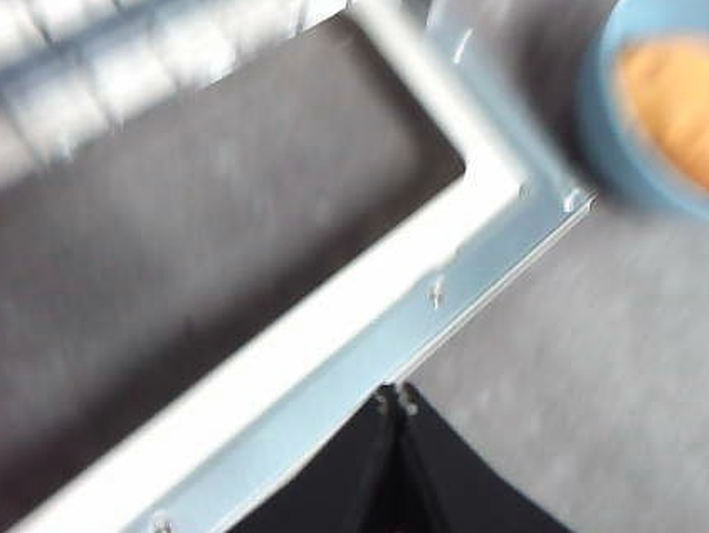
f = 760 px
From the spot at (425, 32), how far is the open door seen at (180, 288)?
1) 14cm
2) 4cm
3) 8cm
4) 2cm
1
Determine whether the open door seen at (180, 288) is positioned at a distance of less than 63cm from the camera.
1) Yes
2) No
1
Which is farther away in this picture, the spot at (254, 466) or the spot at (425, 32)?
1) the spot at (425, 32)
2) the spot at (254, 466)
1
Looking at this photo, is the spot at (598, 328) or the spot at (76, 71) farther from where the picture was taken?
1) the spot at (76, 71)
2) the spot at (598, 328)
2
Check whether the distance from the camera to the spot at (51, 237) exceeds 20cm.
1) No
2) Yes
2
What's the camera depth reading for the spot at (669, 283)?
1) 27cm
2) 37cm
2
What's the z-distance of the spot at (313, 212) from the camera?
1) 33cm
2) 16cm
1
